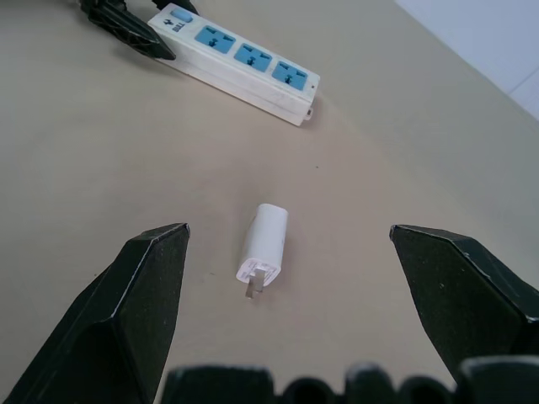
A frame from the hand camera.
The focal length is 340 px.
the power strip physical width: 0.060 m
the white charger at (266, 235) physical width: 0.027 m
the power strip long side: 0.171 m
